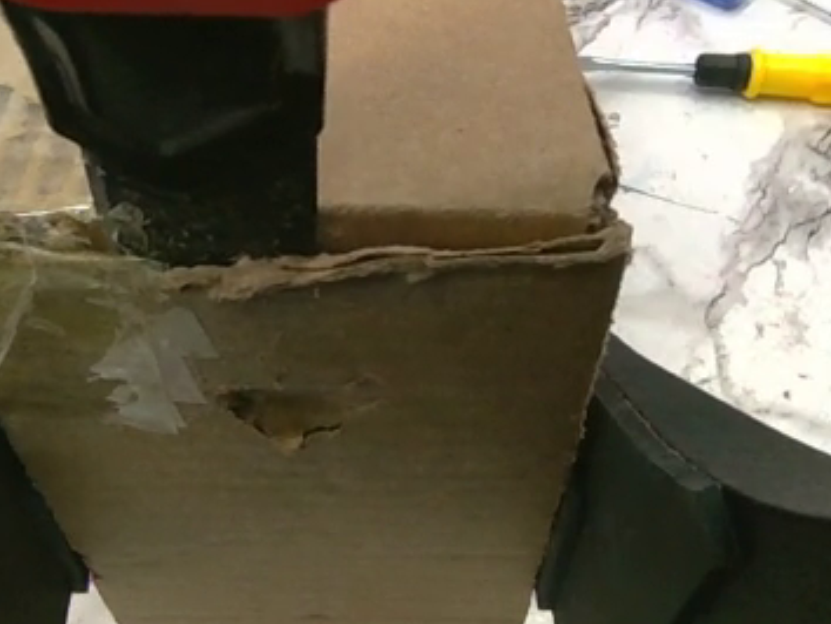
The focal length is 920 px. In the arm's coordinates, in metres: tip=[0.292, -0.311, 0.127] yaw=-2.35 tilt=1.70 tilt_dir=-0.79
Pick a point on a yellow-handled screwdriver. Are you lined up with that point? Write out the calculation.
Yellow-handled screwdriver: at (825, 80)
Where the gripper would land if lowered straight down: (350, 606)
Gap right in the image ≈ 0.181 m
Gap up in the image ≈ 0.186 m
Image right, in the arm's axes = (cos(yaw), sin(yaw)) = (cos(-2.35), sin(-2.35)) = (-0.703, -0.711)
Image up, in the arm's axes = (-sin(yaw), cos(yaw)) = (0.711, -0.703)
Move = gap right × image right + gap up × image up = 0.181 × (-0.703, -0.711) + 0.186 × (0.711, -0.703) = (0.005, -0.259) m
New position = tip + move = (0.292, -0.311) + (0.005, -0.259) = (0.297, -0.570) m
Distance to move = √(0.005² + (-0.259)²) = 0.259 m
Lined up (within 0.02 m)? 0.259 ≥ 0.02, so no
